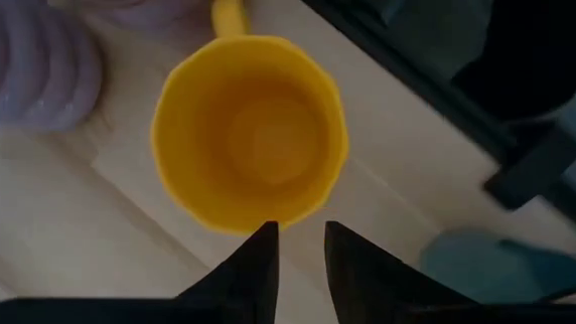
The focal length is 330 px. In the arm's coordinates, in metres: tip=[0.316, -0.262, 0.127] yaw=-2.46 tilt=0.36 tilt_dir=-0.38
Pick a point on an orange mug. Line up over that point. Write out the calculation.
Orange mug: pixel (250, 134)
Spot straight below the gripper: (324, 201)
Gap right in the image ≈ -0.052 m
Gap up in the image ≈ 0.049 m
Image right, in the arm's axes = (cos(yaw), sin(yaw)) = (cos(-2.46), sin(-2.46)) = (-0.777, -0.630)
Image up, in the arm's axes = (-sin(yaw), cos(yaw)) = (0.630, -0.777)
Move = gap right · image right + gap up · image up = -0.052 · (-0.777, -0.630) + 0.049 · (0.630, -0.777) = (0.071, -0.005) m
New position = tip + move = (0.316, -0.262) + (0.071, -0.005) = (0.387, -0.267) m
Distance to move = √(0.071² + (-0.005)²) = 0.071 m
Already lined up (within 0.02 m)? 0.071 ≥ 0.02, so no
